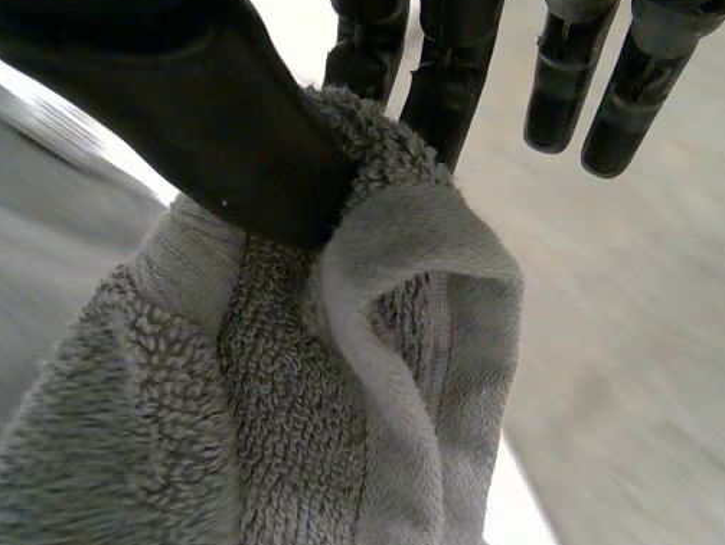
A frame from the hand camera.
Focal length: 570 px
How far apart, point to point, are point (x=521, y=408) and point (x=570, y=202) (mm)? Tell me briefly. 232 mm or so.
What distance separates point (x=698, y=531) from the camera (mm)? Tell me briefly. 466 mm, roughly.
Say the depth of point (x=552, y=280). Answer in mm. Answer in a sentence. I'd say 610 mm.
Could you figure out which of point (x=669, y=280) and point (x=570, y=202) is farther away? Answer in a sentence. I'd go with point (x=570, y=202).
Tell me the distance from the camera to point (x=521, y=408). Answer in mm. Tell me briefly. Roughly 593 mm.
